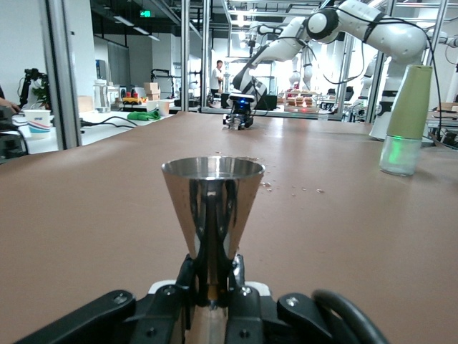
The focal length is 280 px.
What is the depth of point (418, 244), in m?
0.330
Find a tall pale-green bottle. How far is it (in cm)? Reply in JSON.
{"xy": [399, 157], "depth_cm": 61.3}
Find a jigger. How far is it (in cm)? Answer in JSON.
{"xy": [212, 189], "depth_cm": 11.6}
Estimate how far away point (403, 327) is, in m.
0.209
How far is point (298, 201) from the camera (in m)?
0.447
